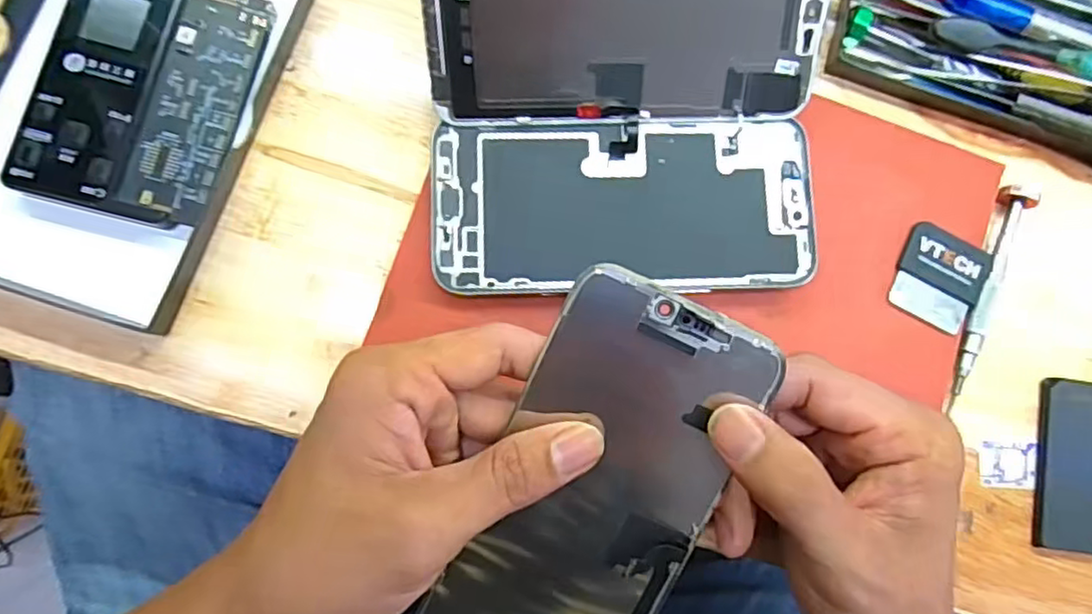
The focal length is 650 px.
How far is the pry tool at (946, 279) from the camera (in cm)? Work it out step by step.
Edges: (898, 257), (979, 299)
True size parallel to the image plane ≈ 4.1 cm
Size in pixels = √((979 − 898)² + (299 − 257)²) = 91 px
Depth = focal length × true size ÷ size in pixels = 650 × 4.1 ÷ 91 = 29.3 cm
